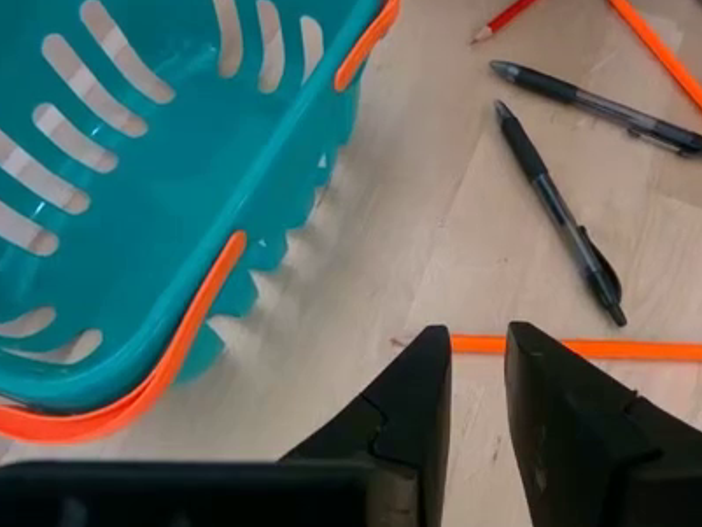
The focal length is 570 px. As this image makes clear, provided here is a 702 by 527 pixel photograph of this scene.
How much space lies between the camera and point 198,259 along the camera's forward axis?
0.18 metres

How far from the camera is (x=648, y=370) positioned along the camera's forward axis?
256 mm

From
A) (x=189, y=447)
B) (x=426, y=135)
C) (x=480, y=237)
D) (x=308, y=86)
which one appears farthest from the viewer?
(x=426, y=135)

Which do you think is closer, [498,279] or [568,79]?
[498,279]

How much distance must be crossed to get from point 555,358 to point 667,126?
0.901 ft

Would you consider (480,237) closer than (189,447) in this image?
No

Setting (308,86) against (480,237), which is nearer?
(308,86)

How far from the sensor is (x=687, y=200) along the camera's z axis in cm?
28.8

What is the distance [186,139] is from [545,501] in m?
0.29

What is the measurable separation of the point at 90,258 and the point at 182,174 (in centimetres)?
6.3

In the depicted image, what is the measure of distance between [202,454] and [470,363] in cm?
12.7

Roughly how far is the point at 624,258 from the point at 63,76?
297 mm

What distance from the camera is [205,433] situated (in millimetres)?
263

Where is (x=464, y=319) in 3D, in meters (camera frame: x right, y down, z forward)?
(0.056, 0.027, 0.273)

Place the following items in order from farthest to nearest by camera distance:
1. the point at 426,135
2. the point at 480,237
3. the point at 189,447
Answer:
the point at 426,135 > the point at 480,237 > the point at 189,447

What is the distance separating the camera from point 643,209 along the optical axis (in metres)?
0.29

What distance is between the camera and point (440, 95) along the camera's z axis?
32.6 centimetres

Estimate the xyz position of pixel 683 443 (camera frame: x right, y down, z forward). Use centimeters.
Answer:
(3.6, 2.0, 5.8)

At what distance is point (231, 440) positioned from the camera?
261mm

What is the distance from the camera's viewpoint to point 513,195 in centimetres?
29.7

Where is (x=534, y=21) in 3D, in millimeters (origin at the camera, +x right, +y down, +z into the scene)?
(116, -152, 342)

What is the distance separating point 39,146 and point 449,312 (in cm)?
21.9

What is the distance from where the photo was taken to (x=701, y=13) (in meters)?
0.34
